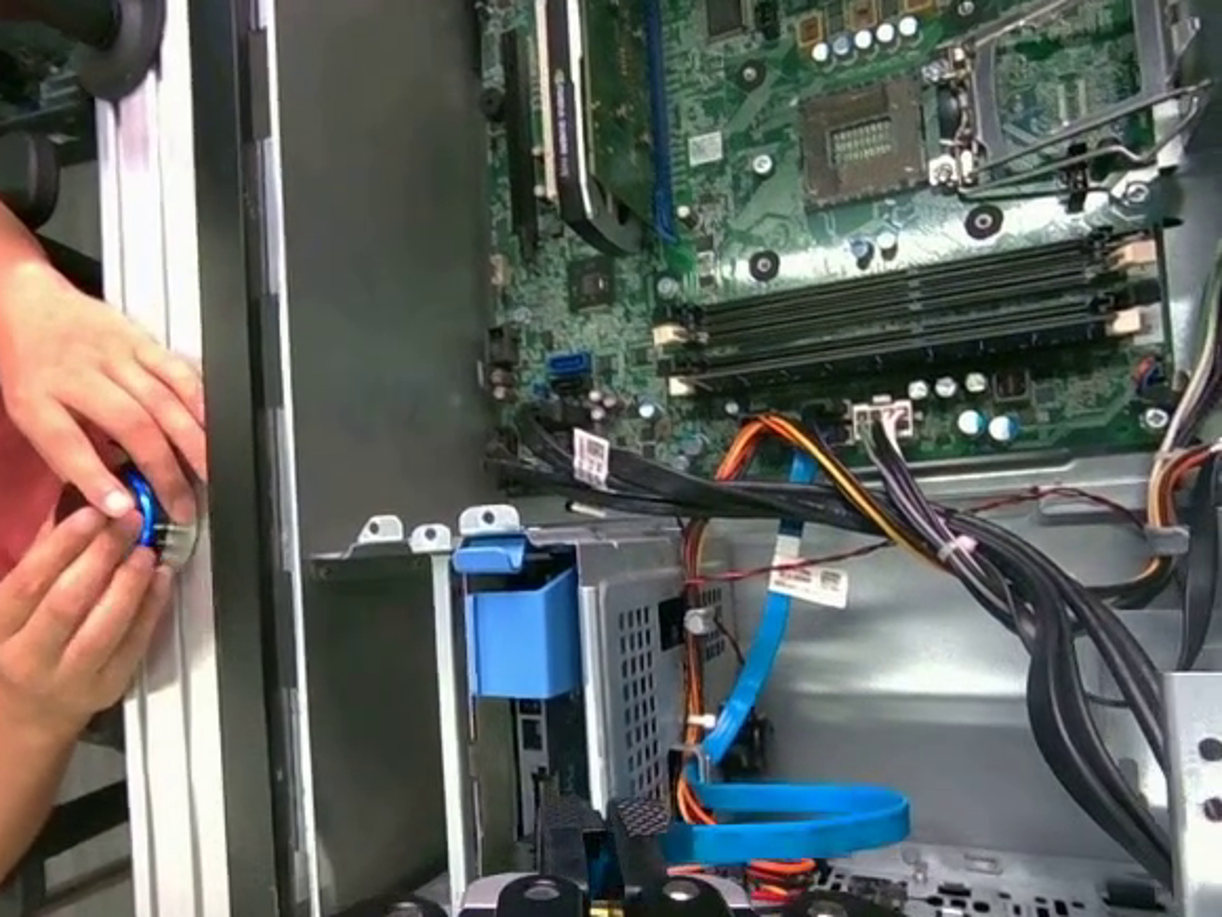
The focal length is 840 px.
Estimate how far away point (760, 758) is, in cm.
29.9
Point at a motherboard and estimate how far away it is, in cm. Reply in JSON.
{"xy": [827, 211], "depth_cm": 30.9}
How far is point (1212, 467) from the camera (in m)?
0.205
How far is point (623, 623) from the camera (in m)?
0.231
